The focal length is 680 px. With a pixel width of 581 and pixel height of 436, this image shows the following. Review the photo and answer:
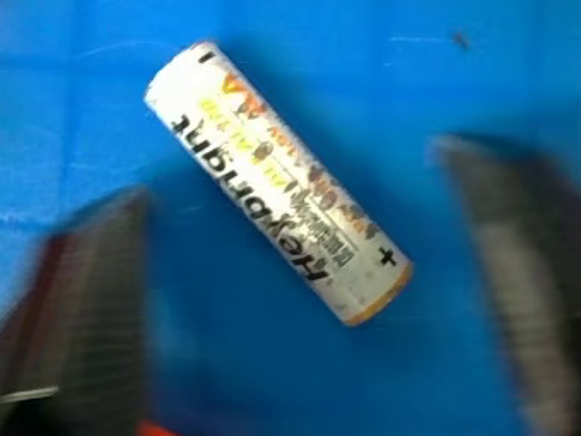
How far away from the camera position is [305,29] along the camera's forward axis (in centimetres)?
11.5

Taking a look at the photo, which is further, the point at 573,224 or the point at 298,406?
the point at 298,406

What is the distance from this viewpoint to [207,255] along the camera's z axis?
0.381ft

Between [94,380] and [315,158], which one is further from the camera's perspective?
[315,158]

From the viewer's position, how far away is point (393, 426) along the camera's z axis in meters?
0.118

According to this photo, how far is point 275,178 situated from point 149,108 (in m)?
0.026

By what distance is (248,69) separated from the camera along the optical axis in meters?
0.115

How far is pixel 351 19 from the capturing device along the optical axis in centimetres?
11.5

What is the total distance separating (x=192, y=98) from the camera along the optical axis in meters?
0.104

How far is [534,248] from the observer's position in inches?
3.16

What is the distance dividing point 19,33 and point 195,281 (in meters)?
0.053

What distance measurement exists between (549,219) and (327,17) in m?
0.053

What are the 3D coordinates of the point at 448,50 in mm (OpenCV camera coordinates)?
(27, -29, 117)

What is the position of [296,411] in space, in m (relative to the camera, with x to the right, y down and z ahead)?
(0.001, 0.032, 0.118)

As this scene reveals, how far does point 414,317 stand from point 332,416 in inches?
0.85

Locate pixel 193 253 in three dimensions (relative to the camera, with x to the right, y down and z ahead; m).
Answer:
(-0.017, 0.006, 0.116)

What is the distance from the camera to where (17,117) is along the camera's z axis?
11.2 cm

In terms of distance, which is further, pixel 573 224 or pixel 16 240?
pixel 16 240

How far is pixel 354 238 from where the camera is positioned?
0.108 m

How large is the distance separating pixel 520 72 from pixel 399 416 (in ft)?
0.203
